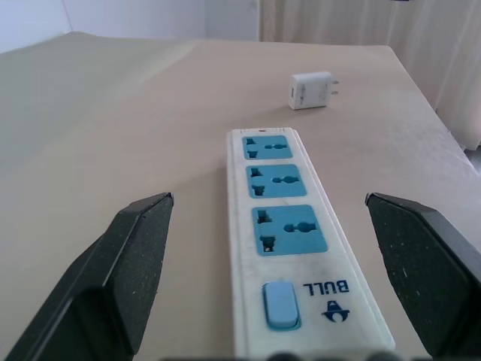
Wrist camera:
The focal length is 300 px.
Hey, how wide's the white charger?
49mm
Estimate depth: the white charger.
334mm
